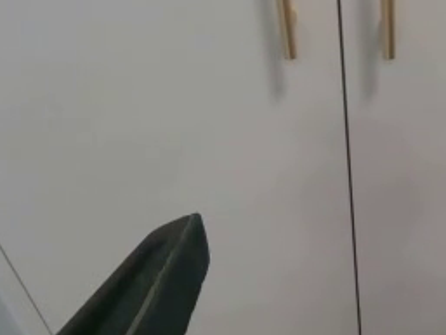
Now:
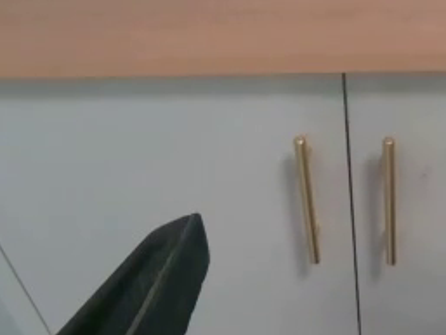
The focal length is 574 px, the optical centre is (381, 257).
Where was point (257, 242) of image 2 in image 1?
[217, 37]
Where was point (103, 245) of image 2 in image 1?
[20, 45]
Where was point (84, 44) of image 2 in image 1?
out of view
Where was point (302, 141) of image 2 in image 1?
out of view
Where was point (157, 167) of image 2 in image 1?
out of view
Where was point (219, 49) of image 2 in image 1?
out of view
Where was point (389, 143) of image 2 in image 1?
out of view
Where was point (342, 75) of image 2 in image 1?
out of view
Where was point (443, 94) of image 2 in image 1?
out of view
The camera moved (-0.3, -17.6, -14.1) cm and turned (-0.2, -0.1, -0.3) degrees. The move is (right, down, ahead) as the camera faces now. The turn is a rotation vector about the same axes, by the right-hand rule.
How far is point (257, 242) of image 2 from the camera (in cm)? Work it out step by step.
Match in image 1: (217, 37)
Lens distortion: small
Without the rotation = (217, 37) rotated by (0.2, 0.1, 0.3) degrees = (219, 34)
Disparity in y = 34 - 242 = -208 px
Pixels from centre = 34 - 257 = -223 px
Depth = (focal length * move down - pixels from centre * move ahead) / disparity = (574 * (-17.6) - (-223) * (-14.1)) / (-208) = (-10102.4 - 3144.3) / (-208) = -13246.7 / (-208) = 63.7 cm
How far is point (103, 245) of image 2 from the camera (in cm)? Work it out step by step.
Match in image 1: (20, 45)
Lens distortion: small
Without the rotation = (20, 45) rotated by (0.2, 0.1, 0.3) degrees = (22, 41)
Disparity in y = 41 - 245 = -204 px
Pixels from centre = 41 - 257 = -216 px
Depth = (focal length * move down - pixels from centre * move ahead) / disparity = (574 * (-17.6) - (-216) * (-14.1)) / (-204) = (-10102.4 - 3045.6) / (-204) = -13148 / (-204) = 64.5 cm
